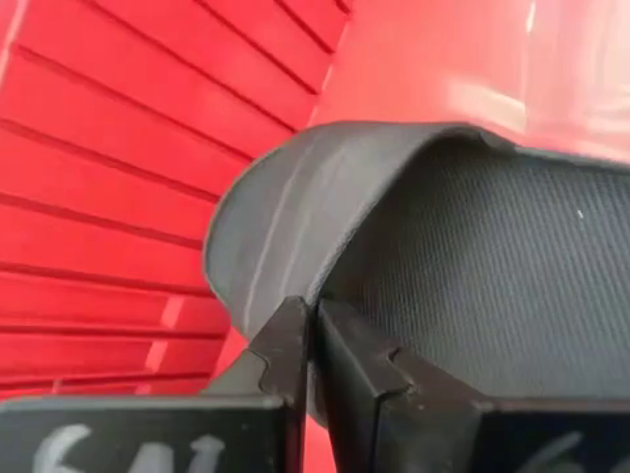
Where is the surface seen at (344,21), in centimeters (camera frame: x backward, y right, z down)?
(-31.1, 2.1, -15.5)

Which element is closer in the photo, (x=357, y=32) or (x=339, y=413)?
(x=339, y=413)

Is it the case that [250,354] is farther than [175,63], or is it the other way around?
[175,63]

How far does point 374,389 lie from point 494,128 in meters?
0.217

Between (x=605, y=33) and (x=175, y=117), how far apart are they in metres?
0.224

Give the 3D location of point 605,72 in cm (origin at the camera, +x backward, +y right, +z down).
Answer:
(-21.9, 14.0, -7.9)

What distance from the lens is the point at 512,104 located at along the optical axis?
240 mm

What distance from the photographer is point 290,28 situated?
27.6 centimetres

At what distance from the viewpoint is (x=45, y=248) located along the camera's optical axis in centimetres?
20.0

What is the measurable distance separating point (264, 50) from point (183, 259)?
14.1 cm

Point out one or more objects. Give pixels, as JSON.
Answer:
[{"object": "textured footbed", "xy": [536, 263]}]

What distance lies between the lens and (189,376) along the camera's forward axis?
0.299 meters

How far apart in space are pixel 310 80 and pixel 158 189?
136 millimetres

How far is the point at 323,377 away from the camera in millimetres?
91

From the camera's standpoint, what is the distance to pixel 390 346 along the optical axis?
7.6cm

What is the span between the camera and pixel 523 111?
9.32 inches

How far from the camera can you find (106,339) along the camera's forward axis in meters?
0.241

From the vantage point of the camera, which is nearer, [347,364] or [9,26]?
[347,364]
